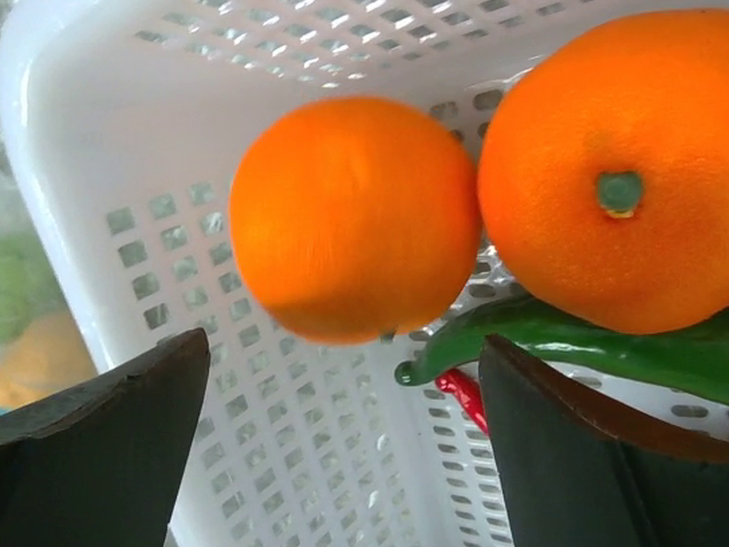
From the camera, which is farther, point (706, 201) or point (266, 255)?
point (266, 255)

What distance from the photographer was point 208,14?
114 mm

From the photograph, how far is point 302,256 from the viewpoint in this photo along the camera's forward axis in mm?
145

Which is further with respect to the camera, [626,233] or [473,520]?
[473,520]

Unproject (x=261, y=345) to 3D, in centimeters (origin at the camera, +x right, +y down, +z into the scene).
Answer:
(-3.7, 2.6, 18.8)

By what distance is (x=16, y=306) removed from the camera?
0.337 meters

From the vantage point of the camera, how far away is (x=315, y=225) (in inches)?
5.57

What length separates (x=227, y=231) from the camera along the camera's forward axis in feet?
0.582

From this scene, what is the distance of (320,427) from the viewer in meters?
0.208

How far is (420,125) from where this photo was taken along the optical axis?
146 mm

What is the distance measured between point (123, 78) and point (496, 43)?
0.340 feet

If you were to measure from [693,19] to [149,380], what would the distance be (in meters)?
0.132

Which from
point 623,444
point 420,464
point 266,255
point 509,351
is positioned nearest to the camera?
point 623,444

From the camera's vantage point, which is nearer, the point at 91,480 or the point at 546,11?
the point at 91,480

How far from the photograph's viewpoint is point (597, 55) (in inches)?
4.26

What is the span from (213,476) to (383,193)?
11.4 centimetres

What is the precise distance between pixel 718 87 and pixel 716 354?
0.072 m

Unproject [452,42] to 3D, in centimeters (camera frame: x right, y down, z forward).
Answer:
(2.5, -6.7, 15.3)

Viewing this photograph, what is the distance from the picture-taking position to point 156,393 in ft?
0.365

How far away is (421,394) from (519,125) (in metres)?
0.143

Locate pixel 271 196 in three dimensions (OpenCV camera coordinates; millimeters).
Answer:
(-26, -21, 145)

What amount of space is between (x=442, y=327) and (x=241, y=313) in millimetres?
75

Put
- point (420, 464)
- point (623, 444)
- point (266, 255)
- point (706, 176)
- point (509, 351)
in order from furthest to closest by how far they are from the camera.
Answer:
1. point (420, 464)
2. point (266, 255)
3. point (509, 351)
4. point (706, 176)
5. point (623, 444)
